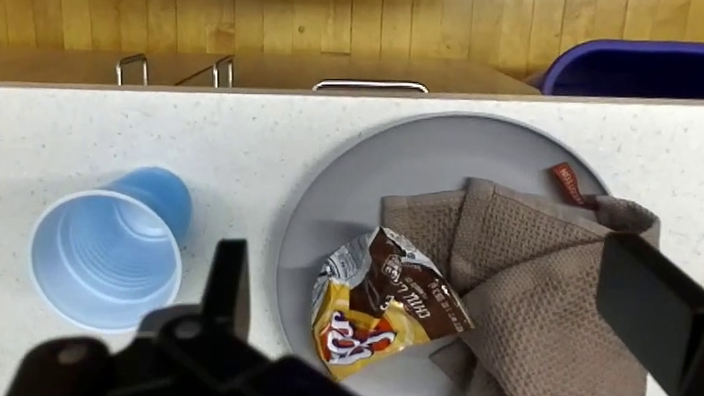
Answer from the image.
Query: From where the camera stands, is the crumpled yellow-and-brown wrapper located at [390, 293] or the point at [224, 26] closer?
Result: The crumpled yellow-and-brown wrapper located at [390, 293]
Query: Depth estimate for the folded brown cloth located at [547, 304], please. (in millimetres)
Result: 445 mm
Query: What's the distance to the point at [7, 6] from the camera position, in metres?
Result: 1.255 m
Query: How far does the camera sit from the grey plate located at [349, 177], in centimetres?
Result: 47.8 cm
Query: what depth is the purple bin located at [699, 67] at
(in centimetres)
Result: 84.7 cm
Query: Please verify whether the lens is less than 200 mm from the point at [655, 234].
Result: No
